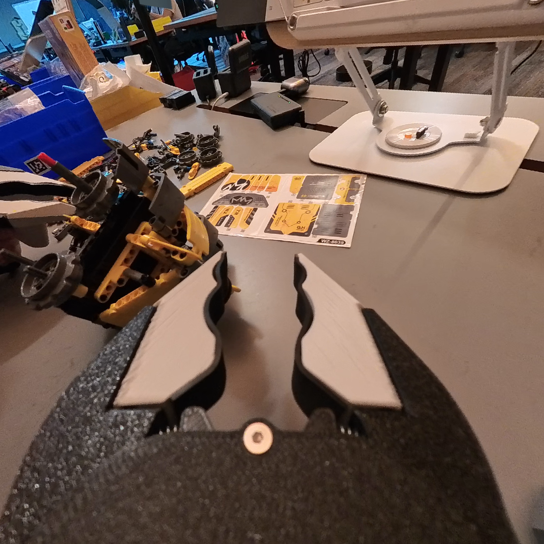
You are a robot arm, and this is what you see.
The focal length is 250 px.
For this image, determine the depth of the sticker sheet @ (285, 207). 11.8 in, roughly.
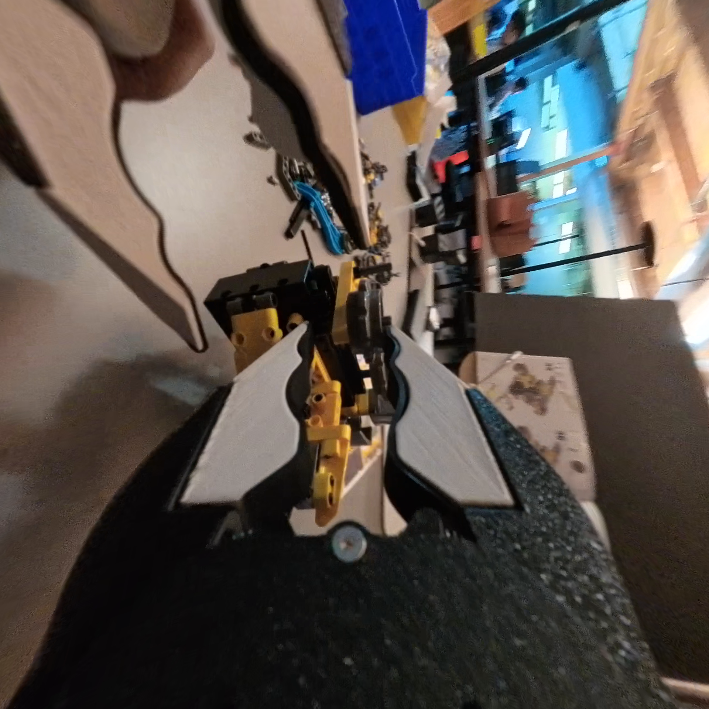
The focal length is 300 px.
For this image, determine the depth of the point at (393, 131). 24.7 in, roughly.
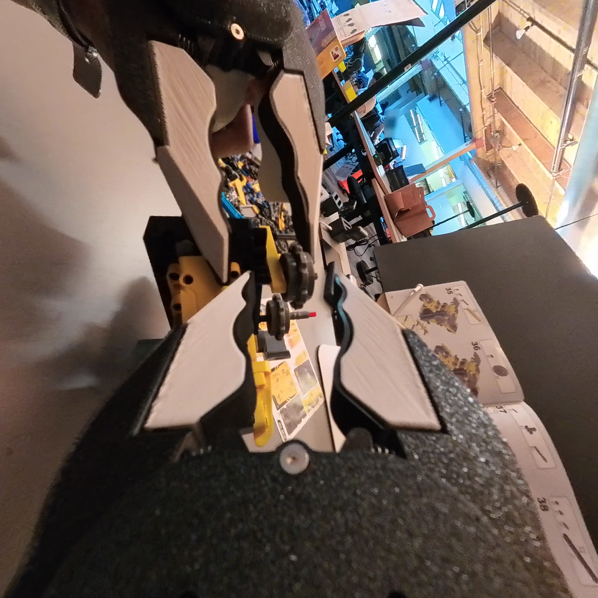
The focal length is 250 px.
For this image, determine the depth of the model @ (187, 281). 5.4 in, roughly.
